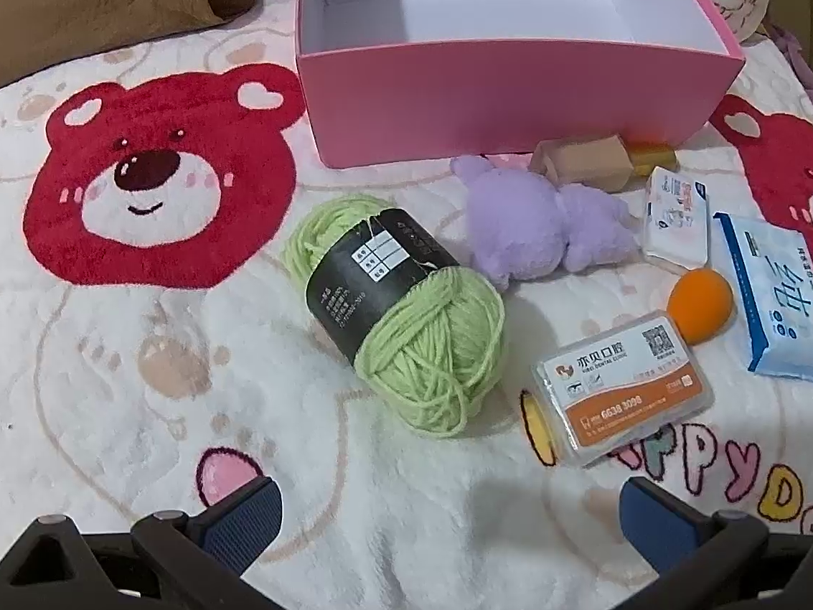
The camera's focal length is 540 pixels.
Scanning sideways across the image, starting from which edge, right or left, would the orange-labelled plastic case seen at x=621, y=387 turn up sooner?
right
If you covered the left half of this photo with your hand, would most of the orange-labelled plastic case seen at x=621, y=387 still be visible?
yes
